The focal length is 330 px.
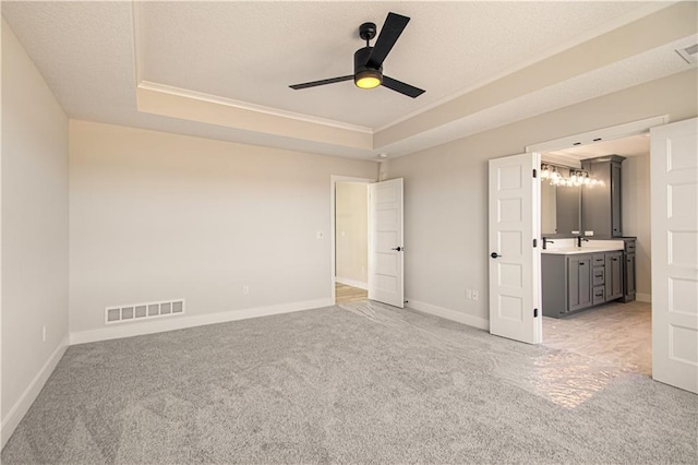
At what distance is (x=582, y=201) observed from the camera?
6352 millimetres

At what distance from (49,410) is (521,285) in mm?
4283

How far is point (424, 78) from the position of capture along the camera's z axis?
132 inches

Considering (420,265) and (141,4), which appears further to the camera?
(420,265)

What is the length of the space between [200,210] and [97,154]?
1241 millimetres

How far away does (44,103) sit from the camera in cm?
277

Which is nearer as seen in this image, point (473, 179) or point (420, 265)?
point (473, 179)

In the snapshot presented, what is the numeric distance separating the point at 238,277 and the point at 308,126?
7.59ft

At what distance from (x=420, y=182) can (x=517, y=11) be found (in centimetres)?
295

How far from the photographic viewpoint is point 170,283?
13.9ft

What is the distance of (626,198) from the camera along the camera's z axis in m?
6.14

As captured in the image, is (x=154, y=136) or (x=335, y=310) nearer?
(x=154, y=136)

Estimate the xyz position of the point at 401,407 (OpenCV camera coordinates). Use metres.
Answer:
(0.37, 1.23, 2.35)

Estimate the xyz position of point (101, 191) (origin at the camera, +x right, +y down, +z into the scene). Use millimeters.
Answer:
(-2837, -470, 3844)

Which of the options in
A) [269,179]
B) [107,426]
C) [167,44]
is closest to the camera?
[107,426]

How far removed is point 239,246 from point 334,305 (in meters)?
1.82

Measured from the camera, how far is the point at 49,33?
2.15 metres

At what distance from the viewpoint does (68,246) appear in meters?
3.64

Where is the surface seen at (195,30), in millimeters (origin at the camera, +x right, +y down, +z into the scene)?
(-1157, -1528, 2527)

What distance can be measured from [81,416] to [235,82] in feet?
10.1

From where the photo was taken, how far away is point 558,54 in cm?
278

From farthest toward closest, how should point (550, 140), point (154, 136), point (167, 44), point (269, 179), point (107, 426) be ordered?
point (269, 179)
point (154, 136)
point (550, 140)
point (167, 44)
point (107, 426)

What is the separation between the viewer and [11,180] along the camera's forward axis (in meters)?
2.09
